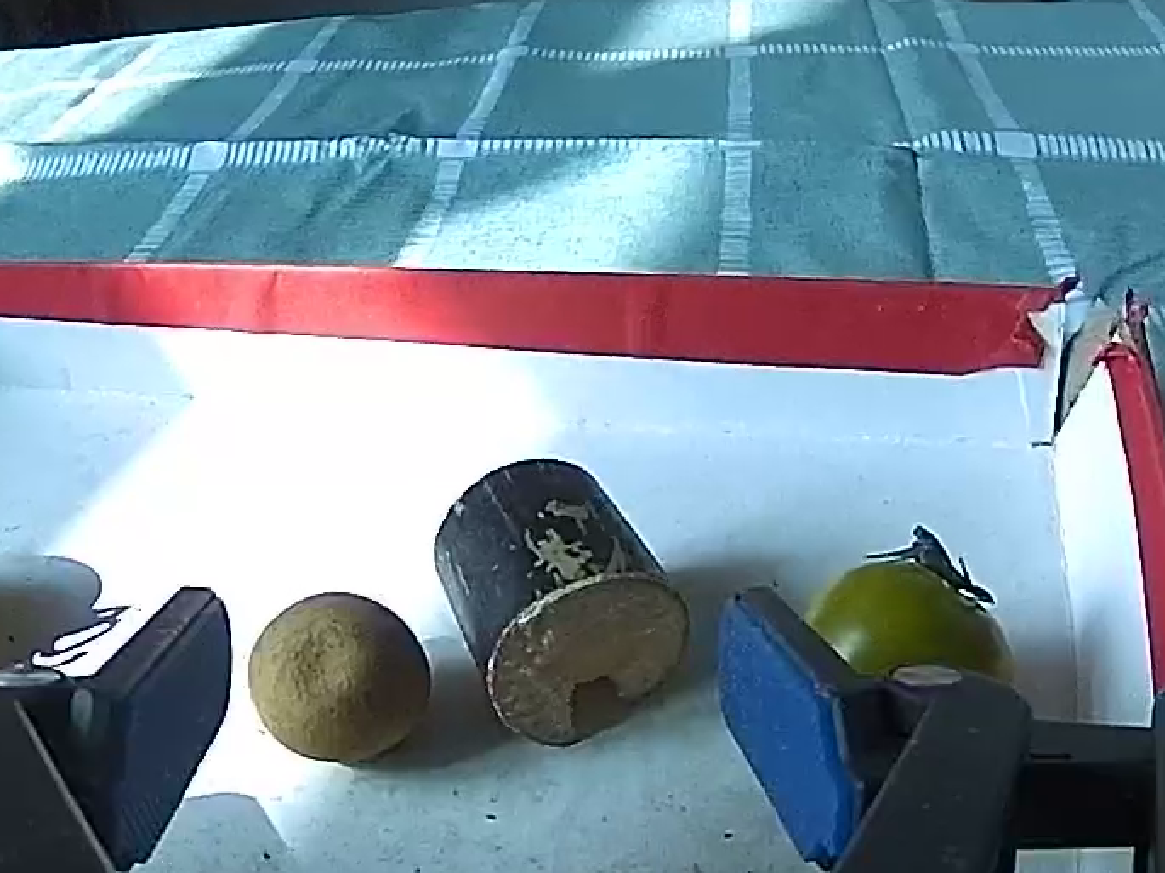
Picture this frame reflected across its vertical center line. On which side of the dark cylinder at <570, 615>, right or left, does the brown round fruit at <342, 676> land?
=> right
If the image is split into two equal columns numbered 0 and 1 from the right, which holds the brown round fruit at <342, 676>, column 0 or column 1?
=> column 1
